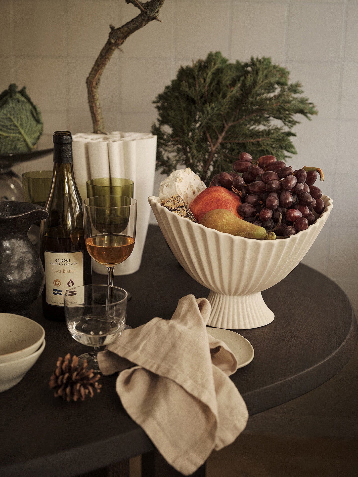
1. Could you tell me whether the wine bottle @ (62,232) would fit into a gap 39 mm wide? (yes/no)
No
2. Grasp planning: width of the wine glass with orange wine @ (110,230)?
~80 mm
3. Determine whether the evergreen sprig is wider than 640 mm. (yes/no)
No
